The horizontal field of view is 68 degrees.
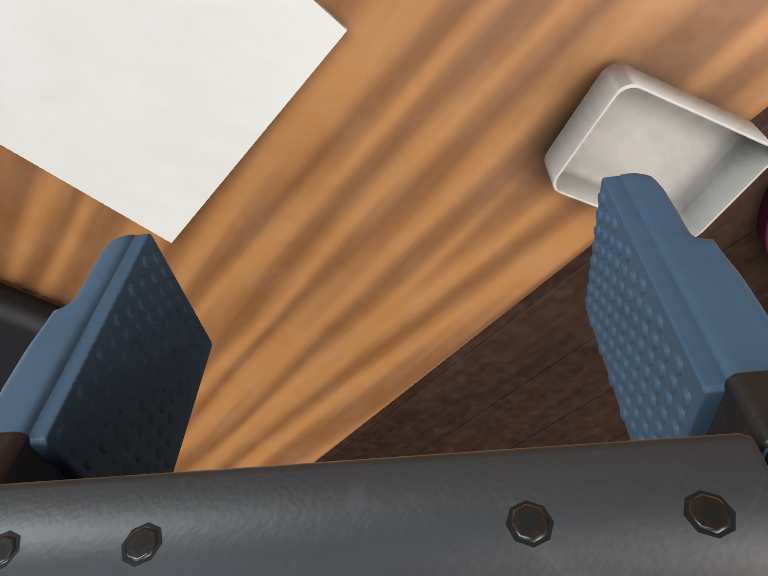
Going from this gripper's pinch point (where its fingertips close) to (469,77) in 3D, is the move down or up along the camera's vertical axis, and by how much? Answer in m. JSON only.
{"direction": "up", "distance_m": 0.129}

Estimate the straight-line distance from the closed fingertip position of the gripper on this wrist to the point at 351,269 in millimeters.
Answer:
341

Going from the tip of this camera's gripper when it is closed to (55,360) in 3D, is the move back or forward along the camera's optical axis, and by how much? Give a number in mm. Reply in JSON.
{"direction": "back", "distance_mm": 34}

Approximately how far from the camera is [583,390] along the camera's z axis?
1.809 m

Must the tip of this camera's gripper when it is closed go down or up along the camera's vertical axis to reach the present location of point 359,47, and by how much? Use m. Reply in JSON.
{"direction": "up", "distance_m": 0.143}

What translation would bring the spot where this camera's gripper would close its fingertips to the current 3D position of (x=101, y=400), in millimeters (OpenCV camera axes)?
(-49, 24, -31)

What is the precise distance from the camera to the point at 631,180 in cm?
10.9

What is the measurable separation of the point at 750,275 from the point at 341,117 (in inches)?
57.35

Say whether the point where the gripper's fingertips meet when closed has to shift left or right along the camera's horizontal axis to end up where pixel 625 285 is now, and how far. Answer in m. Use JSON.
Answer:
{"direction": "right", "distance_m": 0.045}

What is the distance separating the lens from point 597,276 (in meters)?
0.122

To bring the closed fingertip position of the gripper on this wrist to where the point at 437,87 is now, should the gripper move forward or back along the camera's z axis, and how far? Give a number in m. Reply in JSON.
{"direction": "forward", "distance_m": 0.231}

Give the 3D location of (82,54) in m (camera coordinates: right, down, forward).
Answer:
(-0.185, -0.143, 0.348)

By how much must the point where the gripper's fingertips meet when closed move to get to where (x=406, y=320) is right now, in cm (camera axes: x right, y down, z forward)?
(2.1, 3.3, 38.2)

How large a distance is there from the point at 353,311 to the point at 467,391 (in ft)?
4.540

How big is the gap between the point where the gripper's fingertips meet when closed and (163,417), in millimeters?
57

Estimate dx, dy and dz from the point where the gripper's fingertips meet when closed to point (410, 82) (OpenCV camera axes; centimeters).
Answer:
(1.8, -12.7, 22.9)

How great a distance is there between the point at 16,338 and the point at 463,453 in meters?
0.529

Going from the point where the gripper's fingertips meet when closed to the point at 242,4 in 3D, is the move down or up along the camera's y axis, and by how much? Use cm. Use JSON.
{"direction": "up", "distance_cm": 16.0}

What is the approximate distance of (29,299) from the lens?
48.3cm

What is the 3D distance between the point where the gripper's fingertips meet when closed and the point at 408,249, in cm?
32.6
